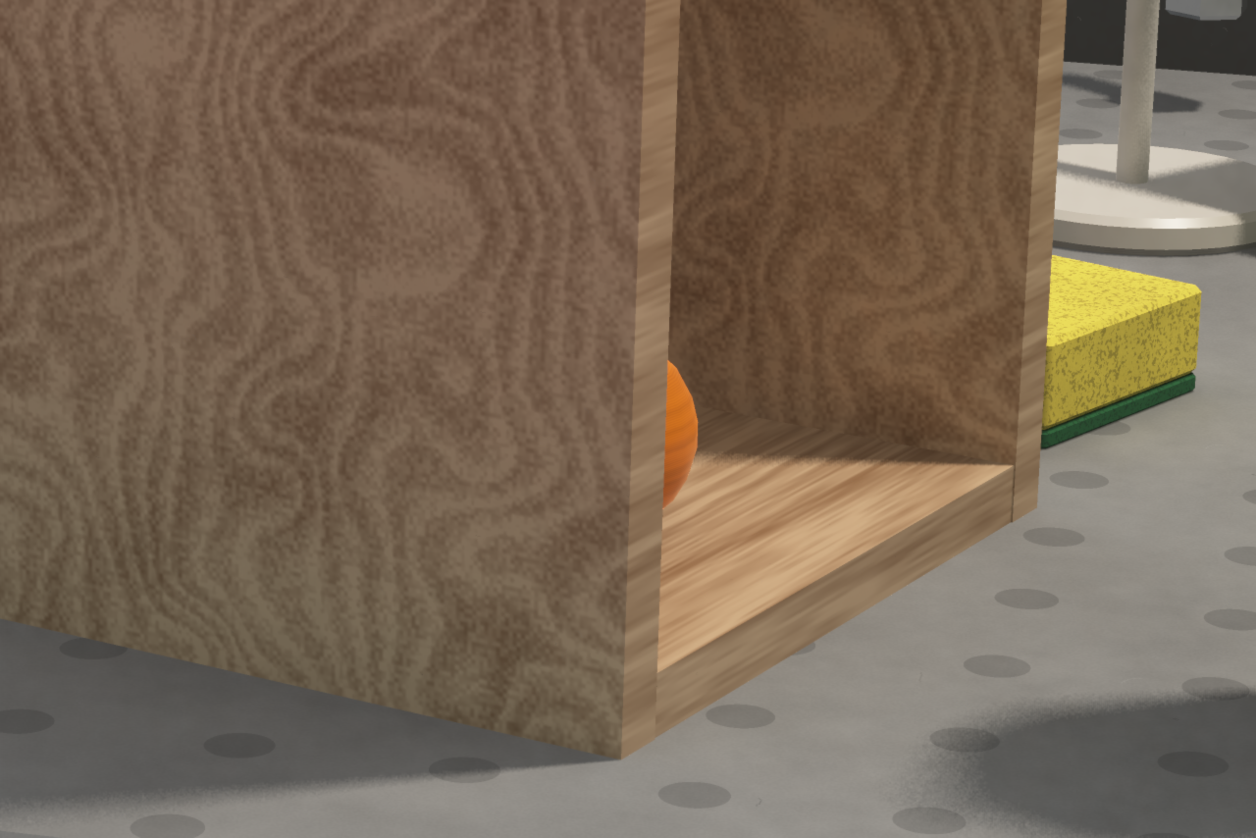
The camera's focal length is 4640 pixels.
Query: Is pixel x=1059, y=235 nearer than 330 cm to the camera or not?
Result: Yes
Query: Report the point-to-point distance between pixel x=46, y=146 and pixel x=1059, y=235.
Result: Close to 57 cm.
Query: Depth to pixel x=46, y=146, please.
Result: Around 123 cm.
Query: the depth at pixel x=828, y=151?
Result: It's 139 cm away.
